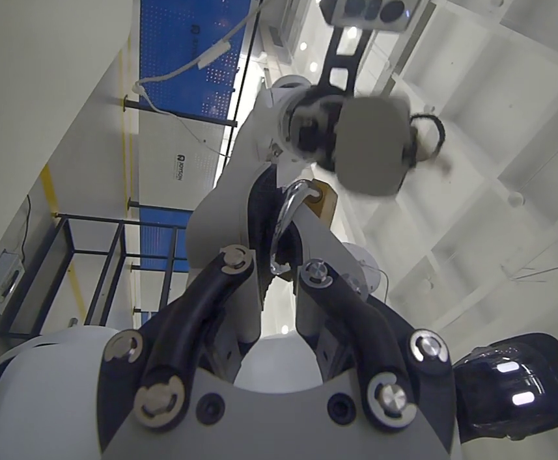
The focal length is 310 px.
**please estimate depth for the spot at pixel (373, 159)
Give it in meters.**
0.16 meters

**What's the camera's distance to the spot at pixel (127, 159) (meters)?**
3.42 meters

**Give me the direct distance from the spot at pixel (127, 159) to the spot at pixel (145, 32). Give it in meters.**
1.44 meters

